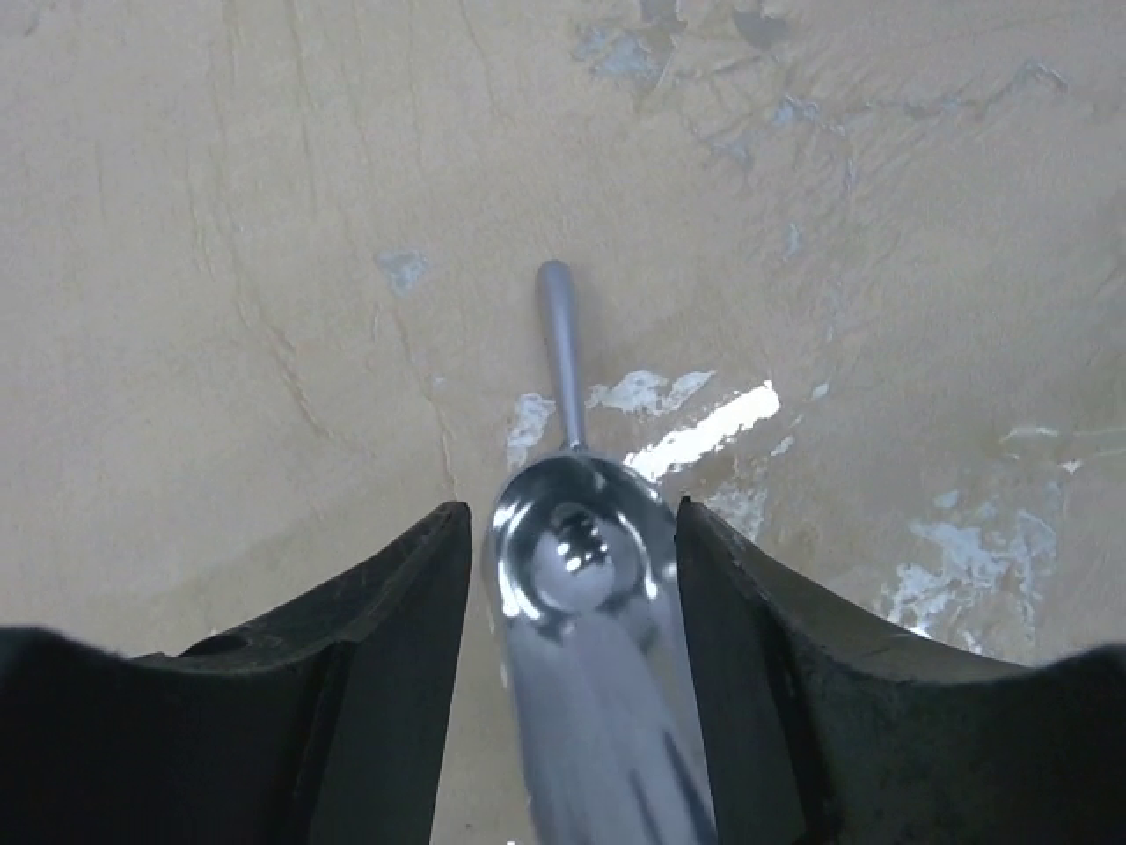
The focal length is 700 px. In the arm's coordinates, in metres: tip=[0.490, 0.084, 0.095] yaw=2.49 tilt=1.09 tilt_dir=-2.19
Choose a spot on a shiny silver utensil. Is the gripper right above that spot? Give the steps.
Shiny silver utensil: at (581, 553)
Going straight down, the gripper lands at: (587, 535)
Offset right in the picture ≈ -0.002 m
Offset up in the picture ≈ -0.005 m
Picture right, in the arm's axes = (cos(yaw), sin(yaw)) = (cos(2.49), sin(2.49)) = (-0.795, 0.606)
Picture up, in the arm's axes = (-sin(yaw), cos(yaw)) = (-0.606, -0.795)
Move = offset right * picture right + offset up * picture up = -0.002 * (-0.795, 0.606) + (-0.005) * (-0.606, -0.795) = (0.005, 0.003) m
New position = tip + move = (0.490, 0.084) + (0.005, 0.003) = (0.495, 0.087) m
Distance to move = sqrt(0.005^2 + 0.003^2) = 0.006 m
Lined up (within 0.02 m)? 0.006 < 0.02, so yes
